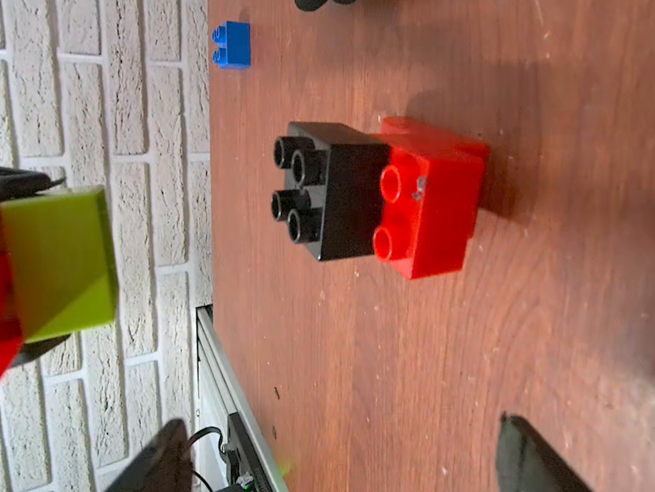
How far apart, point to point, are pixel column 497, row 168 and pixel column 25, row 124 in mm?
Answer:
551 mm.
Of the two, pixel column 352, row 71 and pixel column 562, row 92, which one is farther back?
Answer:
Pixel column 352, row 71.
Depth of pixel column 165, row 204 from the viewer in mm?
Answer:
589 mm.
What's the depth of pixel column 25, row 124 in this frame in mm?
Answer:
496 mm.
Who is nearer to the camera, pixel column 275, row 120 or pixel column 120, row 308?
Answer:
Pixel column 275, row 120.
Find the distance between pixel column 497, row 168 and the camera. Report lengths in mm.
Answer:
126 mm.
